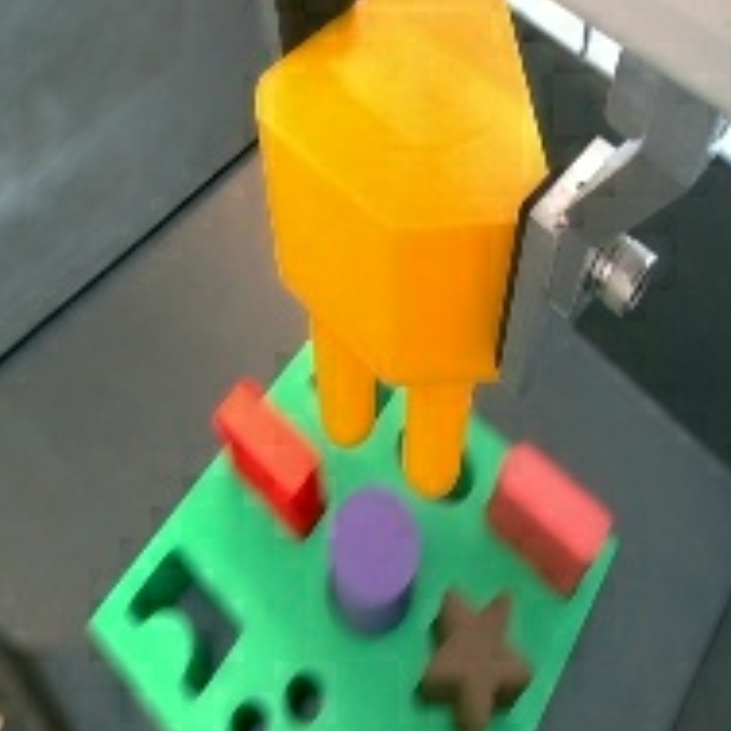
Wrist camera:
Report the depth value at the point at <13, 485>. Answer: approx. 44.8 cm
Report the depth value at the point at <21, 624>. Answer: approx. 40.8 cm
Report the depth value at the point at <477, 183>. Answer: approx. 11.5 cm
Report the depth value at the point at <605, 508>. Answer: approx. 43.7 cm
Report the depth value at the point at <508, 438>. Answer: approx. 45.9 cm
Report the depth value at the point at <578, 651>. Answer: approx. 39.6 cm
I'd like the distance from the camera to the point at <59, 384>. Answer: approx. 48.3 cm
